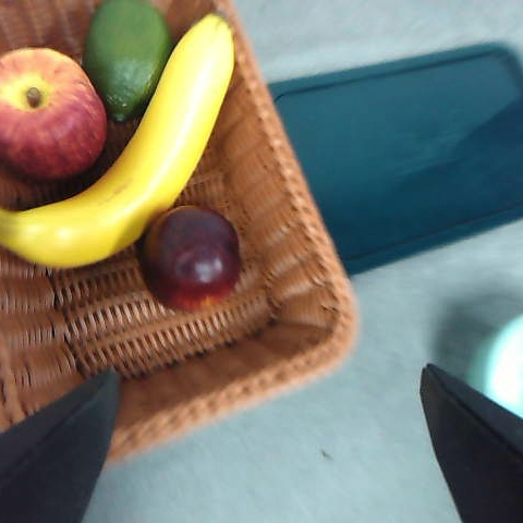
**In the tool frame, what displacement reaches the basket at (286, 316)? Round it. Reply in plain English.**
Measured from the fingertips in the gripper's own frame, the basket at (286, 316) lies 1 centimetre to the right, 8 centimetres down and 19 centimetres forward.

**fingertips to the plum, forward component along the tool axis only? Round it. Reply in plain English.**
Along where the gripper points, the separation between its tips and the plum is 15 centimetres.

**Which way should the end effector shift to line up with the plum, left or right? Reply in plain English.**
Relative to my fingers, the plum is on my left.

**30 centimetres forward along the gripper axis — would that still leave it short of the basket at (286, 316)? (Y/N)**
N.

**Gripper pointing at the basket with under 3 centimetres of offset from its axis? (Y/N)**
N.

